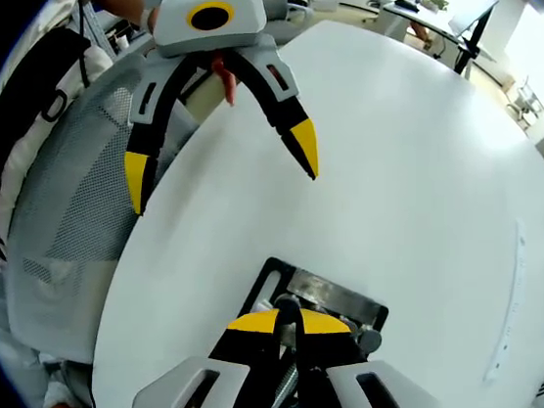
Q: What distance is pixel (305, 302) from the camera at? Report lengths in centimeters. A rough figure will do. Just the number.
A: 15
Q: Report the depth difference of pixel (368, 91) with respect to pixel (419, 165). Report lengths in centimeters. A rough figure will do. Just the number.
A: 6
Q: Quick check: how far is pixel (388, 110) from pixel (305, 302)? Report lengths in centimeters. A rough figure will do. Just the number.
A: 31
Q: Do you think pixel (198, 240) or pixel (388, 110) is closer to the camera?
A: pixel (198, 240)
